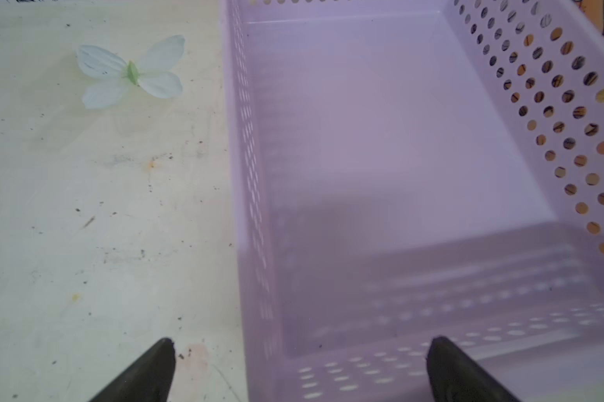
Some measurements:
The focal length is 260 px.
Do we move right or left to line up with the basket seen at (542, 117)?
right
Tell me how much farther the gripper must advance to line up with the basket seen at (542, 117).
16.0 centimetres
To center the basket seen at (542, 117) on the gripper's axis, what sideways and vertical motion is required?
20.2 centimetres to the right, then 4.9 centimetres up
